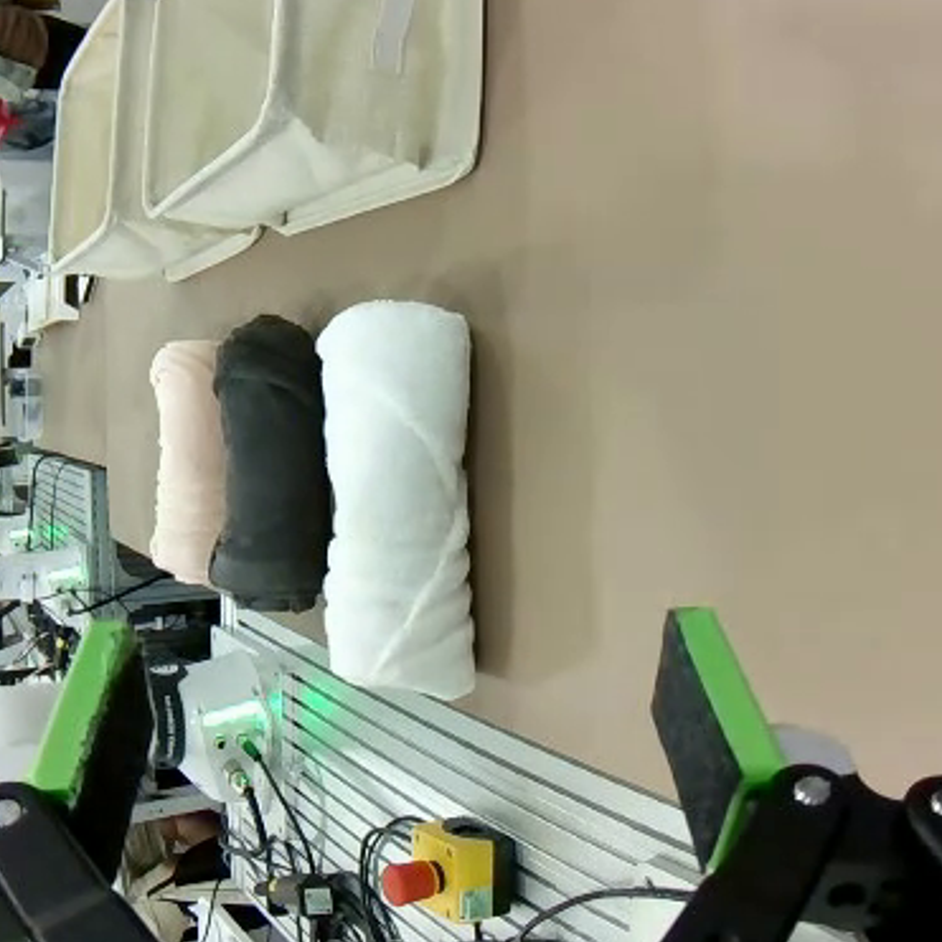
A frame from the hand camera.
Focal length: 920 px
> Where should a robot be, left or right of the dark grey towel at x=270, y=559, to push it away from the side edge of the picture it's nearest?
left
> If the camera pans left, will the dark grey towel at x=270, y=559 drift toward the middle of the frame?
yes
